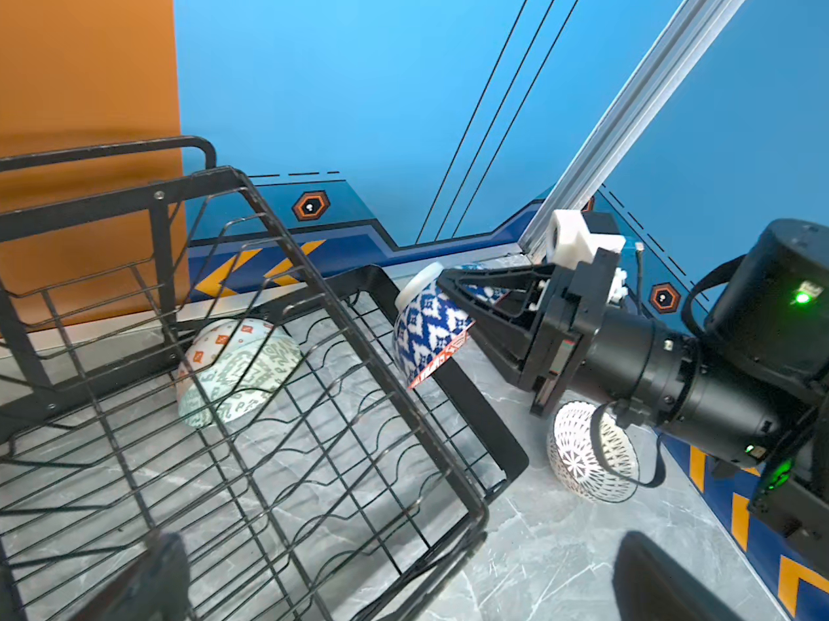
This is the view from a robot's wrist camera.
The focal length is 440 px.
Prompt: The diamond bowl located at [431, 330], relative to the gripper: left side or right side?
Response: right

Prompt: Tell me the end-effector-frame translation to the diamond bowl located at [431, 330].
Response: 2.1 centimetres to the right, 6.2 centimetres down, 20.4 centimetres forward

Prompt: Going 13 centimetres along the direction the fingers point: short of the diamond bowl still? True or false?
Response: true

